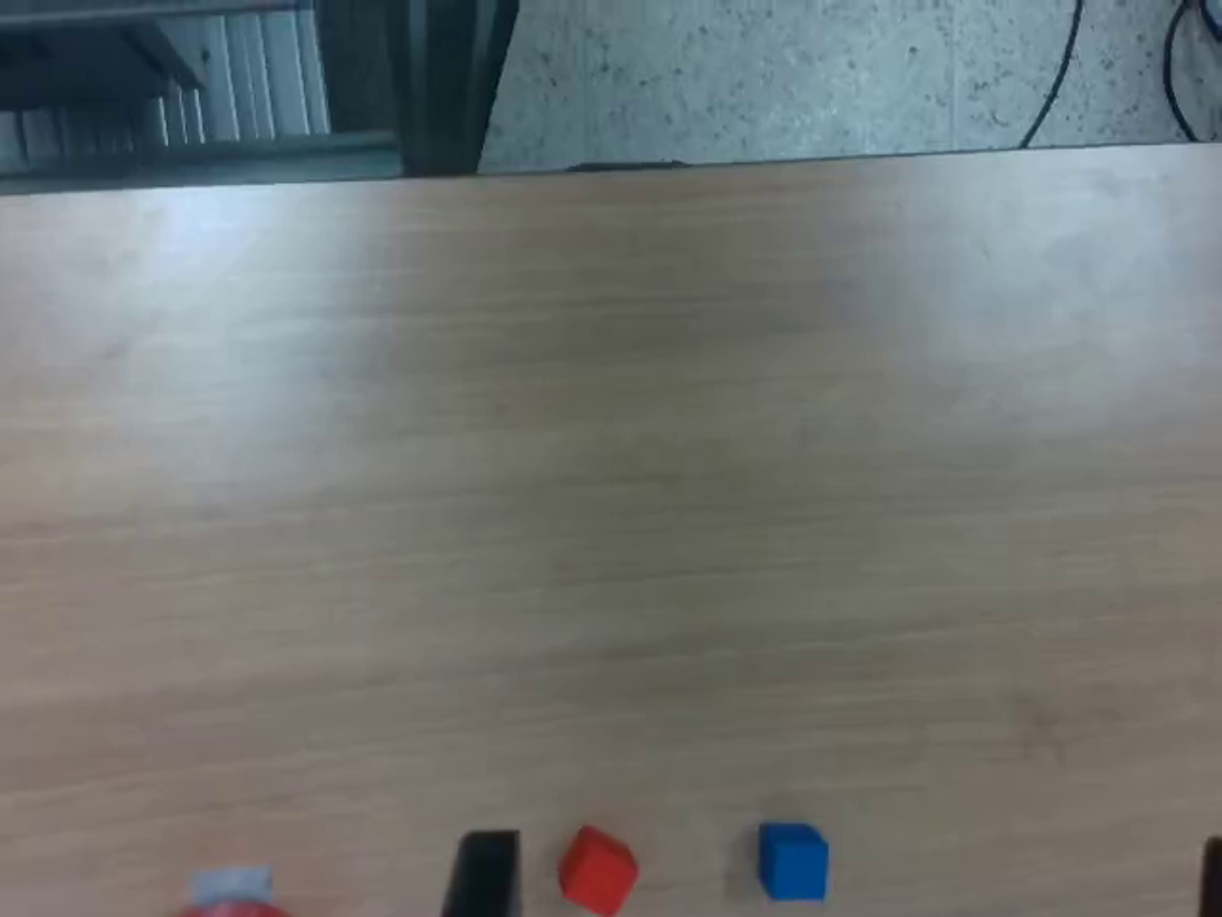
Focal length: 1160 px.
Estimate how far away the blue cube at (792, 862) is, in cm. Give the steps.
Actual size: about 3.2 cm
Edges: (758, 862), (829, 862)
Apparent size = 829 - 758 = 71 px
Distance from the camera = focal length * actual size / apparent size = 1160 * 3.2 / 71 = 52.3 cm
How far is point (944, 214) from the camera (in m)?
0.54
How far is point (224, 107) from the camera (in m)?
1.02
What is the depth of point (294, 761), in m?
0.52
